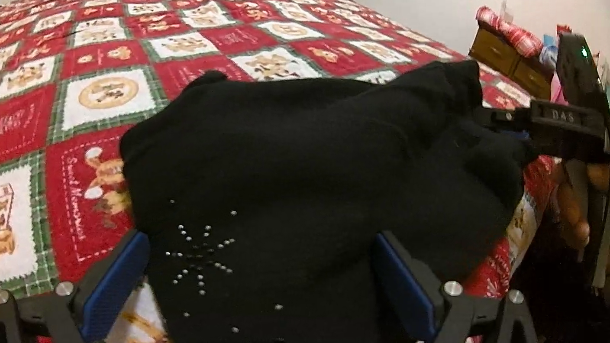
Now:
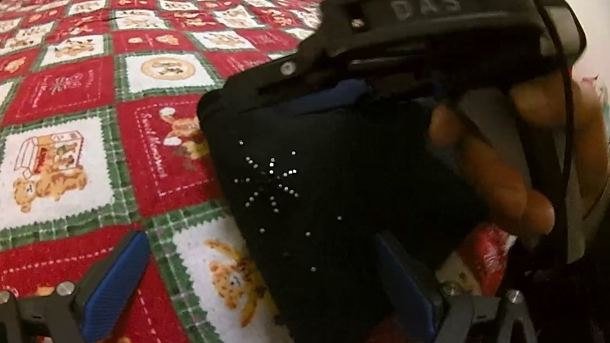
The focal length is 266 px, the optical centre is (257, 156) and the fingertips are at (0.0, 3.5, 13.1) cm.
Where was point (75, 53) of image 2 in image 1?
[25, 82]
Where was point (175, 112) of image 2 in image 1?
[101, 153]
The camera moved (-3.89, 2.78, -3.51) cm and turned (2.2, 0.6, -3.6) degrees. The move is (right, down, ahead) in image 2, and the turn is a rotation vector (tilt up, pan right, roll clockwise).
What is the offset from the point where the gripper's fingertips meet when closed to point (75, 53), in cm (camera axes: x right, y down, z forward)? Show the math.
In image 1: (25, 82)
Lens distortion: too large to triangulate
Depth by eye ≈ 22.1 cm
Right of the camera ≈ -19.6 cm
Down from the camera ≈ -11.2 cm
From the fingertips = (right, down, depth) - fingertips = (-19.6, -11.2, 22.1) - (0.0, 3.5, 13.1) = (-19.6, -14.7, 9.0) cm
Is that point where the fingertips would close? no
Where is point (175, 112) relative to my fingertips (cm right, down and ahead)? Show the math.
In image 1: (101, 153)
Lens distortion: too large to triangulate
Depth by eye ≈ 17.6 cm
Right of the camera ≈ -5.7 cm
Down from the camera ≈ -3.0 cm
From the fingertips = (right, down, depth) - fingertips = (-5.7, -3.0, 17.6) - (0.0, 3.5, 13.1) = (-5.7, -6.5, 4.5) cm
Is that point where the fingertips would close? no
